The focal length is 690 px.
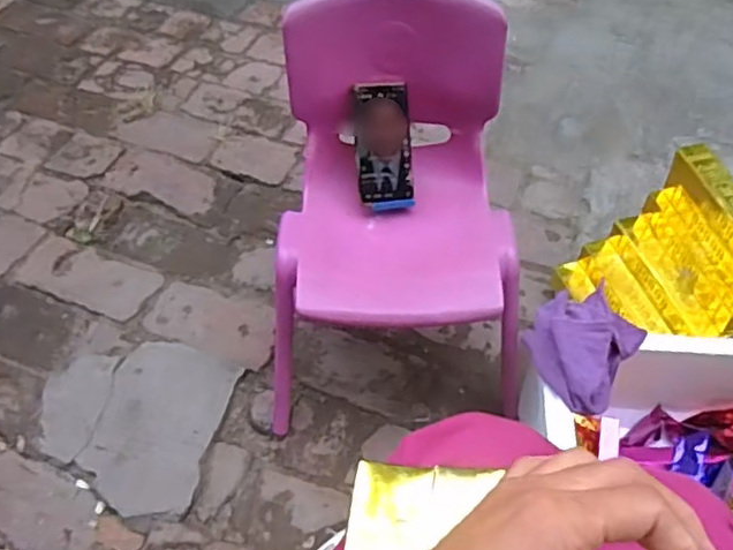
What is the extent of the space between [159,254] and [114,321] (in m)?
0.14

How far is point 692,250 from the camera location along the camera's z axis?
91.5cm

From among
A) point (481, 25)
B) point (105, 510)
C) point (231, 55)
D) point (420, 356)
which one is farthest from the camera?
point (231, 55)

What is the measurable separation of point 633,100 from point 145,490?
1.11 metres

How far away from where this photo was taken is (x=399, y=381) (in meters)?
1.01

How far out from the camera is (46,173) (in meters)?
1.26

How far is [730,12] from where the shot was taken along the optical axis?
168.1 centimetres

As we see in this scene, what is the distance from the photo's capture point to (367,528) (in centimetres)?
35.7

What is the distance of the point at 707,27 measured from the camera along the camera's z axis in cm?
161.4

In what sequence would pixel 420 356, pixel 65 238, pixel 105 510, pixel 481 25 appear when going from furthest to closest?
1. pixel 65 238
2. pixel 420 356
3. pixel 105 510
4. pixel 481 25

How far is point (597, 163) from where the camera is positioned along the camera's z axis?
1.24 meters

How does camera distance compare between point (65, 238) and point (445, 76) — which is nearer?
point (445, 76)

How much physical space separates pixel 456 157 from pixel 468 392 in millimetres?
338

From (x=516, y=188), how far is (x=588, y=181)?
12.8 cm

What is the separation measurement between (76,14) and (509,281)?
1220 mm

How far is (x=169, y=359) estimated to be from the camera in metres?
1.04

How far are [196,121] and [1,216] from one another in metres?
0.37

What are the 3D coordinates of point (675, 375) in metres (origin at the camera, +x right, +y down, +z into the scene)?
(0.398, 0.128, 0.873)

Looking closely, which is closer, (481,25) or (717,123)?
(481,25)

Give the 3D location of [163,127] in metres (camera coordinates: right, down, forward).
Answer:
(-0.383, -0.280, 1.313)

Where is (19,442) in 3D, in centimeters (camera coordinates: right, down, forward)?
(-47.5, 22.8, 98.3)

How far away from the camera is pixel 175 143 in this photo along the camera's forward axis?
4.234ft

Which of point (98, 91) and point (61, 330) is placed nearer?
point (61, 330)
